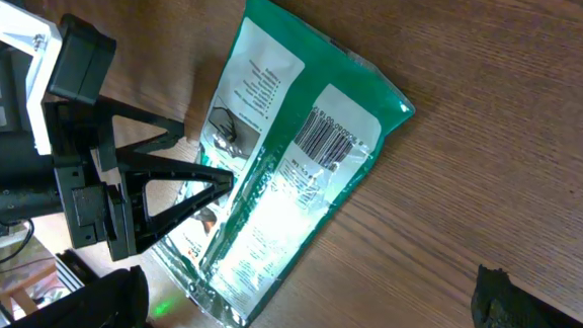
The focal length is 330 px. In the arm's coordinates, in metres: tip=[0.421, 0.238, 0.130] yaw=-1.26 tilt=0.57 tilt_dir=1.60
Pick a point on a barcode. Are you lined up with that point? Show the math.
Barcode: at (329, 141)
Where the gripper would land: (415, 175)
Error right in the image ≈ -0.053 m
Error up in the image ≈ 0.019 m
Image right, in the arm's axes = (cos(yaw), sin(yaw)) = (cos(-1.26), sin(-1.26)) = (0.306, -0.952)
Image up, in the arm's axes = (-sin(yaw), cos(yaw)) = (0.952, 0.306)
Move = error right × image right + error up × image up = -0.053 × (0.306, -0.952) + 0.019 × (0.952, 0.306) = (0.002, 0.056) m
Target = tip + move = (0.421, 0.238) + (0.002, 0.056) = (0.423, 0.294) m
Distance to move = √(0.002² + 0.056²) = 0.056 m
Lined up (within 0.02 m)? 0.056 ≥ 0.02, so no
